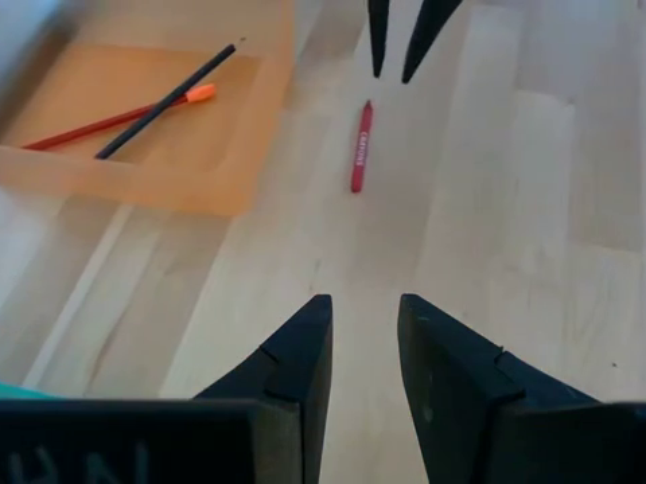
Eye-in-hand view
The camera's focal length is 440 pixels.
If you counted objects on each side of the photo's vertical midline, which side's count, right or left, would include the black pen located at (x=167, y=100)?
left

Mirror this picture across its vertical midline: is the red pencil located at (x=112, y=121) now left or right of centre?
right

